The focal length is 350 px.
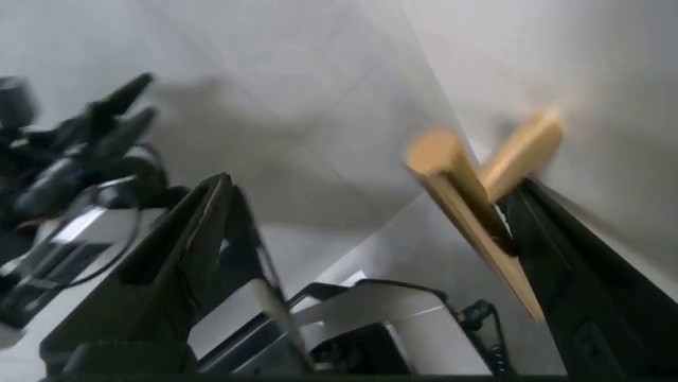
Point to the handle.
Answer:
(478, 212)

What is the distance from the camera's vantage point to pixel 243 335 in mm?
401

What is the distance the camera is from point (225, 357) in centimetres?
40.3
